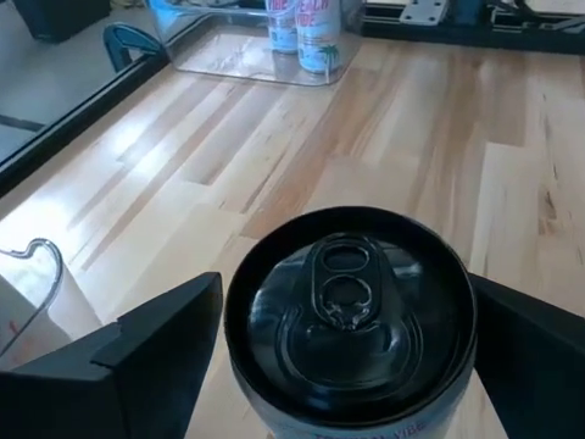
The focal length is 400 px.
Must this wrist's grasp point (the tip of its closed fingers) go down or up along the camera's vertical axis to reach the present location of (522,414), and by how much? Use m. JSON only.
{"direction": "down", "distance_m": 0.019}

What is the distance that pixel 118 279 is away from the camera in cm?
29.4

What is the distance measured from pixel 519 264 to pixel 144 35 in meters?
0.507

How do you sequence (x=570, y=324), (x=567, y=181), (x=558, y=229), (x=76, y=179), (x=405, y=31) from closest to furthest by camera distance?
(x=570, y=324) → (x=558, y=229) → (x=567, y=181) → (x=76, y=179) → (x=405, y=31)

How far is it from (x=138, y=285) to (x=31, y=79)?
10.134 ft

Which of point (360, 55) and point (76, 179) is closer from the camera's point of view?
point (76, 179)

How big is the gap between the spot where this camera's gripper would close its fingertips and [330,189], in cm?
23.5

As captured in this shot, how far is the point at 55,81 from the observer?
2.669 metres

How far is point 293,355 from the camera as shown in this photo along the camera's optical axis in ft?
0.267

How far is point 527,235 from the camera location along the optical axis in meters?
0.282

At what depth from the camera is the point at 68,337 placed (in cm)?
18.6

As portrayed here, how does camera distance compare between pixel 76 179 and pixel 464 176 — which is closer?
pixel 464 176

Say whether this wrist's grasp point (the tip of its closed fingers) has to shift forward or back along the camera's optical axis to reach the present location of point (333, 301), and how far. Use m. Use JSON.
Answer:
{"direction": "back", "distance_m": 0.023}

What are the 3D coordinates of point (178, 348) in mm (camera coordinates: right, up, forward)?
(-23, -26, 79)

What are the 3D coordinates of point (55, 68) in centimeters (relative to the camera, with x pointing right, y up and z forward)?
(-164.1, 104.3, 278.3)

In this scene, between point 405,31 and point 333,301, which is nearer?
point 333,301

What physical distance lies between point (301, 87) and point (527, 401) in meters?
0.433

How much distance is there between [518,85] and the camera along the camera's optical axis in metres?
0.420

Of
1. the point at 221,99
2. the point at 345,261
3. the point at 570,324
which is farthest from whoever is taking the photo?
the point at 221,99

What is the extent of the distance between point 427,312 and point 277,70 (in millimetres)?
458

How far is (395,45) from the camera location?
514 mm

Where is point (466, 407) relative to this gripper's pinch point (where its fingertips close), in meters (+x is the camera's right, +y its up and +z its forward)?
(0.080, -0.082, 0.100)

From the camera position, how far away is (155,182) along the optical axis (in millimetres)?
368

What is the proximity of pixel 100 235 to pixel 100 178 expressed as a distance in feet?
0.258

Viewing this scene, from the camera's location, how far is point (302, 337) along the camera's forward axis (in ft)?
0.272

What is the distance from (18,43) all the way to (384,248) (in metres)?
3.940

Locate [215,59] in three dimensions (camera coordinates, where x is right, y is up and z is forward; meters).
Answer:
(-0.101, 0.211, 0.524)
